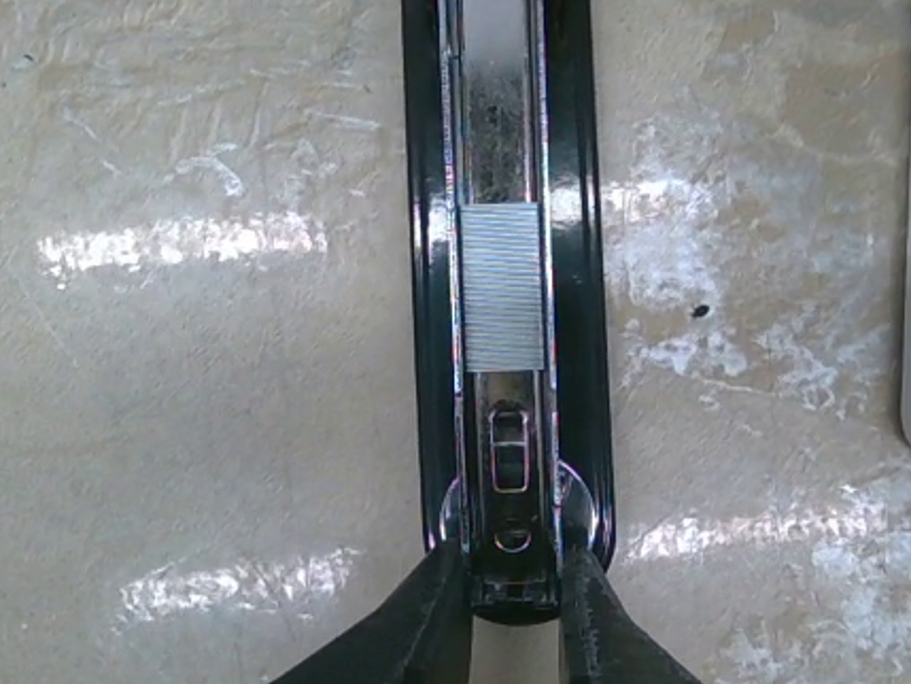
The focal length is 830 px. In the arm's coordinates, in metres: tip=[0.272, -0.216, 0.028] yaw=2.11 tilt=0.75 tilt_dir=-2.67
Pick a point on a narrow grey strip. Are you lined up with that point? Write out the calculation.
Narrow grey strip: at (502, 260)
Where the gripper would land if lowered straight down: (515, 567)
Offset right in the picture ≈ -0.002 m
Offset up in the picture ≈ 0.055 m
Picture right, in the arm's axes = (cos(yaw), sin(yaw)) = (cos(2.11), sin(2.11)) = (-0.513, 0.858)
Picture up, in the arm's axes = (-sin(yaw), cos(yaw)) = (-0.858, -0.513)
Move = offset right × picture right + offset up × picture up = -0.002 × (-0.513, 0.858) + 0.055 × (-0.858, -0.513) = (-0.046, -0.030) m
Target = tip + move = (0.272, -0.216) + (-0.046, -0.030) = (0.226, -0.246) m
Distance to move = √((-0.046)² + (-0.030)²) = 0.055 m
Lined up (within 0.02 m)? 0.055 ≥ 0.02, so no
